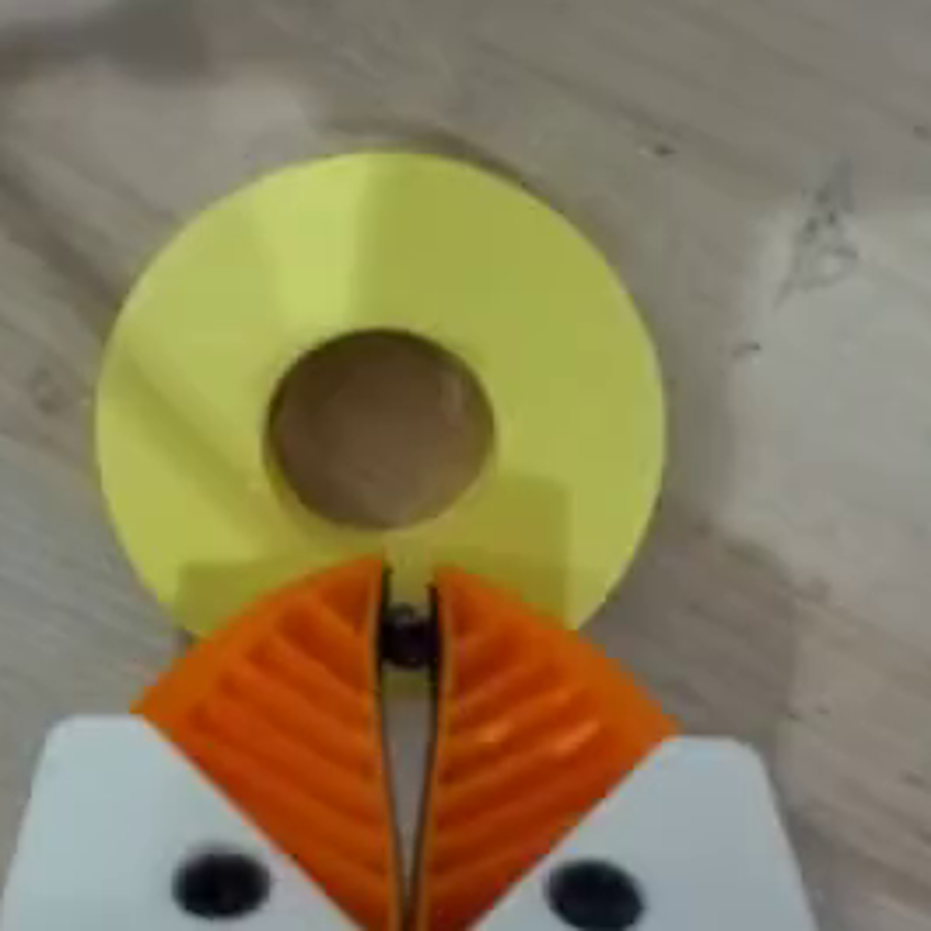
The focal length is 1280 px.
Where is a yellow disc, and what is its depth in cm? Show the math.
Pixel: (397, 243)
Edges: (98, 397), (658, 386)
Apparent size = sqrt((658 - 98)^2 + (397 - 386)^2) = 560 px
Physical size ≈ 8.7 cm
Distance = focal length * physical size / apparent size = 1280 * 8.7 / 560 = 19.9 cm
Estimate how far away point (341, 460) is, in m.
0.215
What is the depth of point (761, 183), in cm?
20.3
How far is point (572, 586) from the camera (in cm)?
20.7
